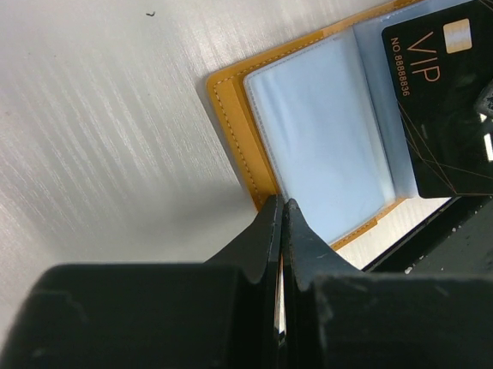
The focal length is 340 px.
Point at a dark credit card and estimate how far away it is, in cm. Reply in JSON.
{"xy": [447, 54], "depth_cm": 13.3}
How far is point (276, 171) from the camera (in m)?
0.147
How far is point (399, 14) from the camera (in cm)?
14.9
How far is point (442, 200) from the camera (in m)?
0.216
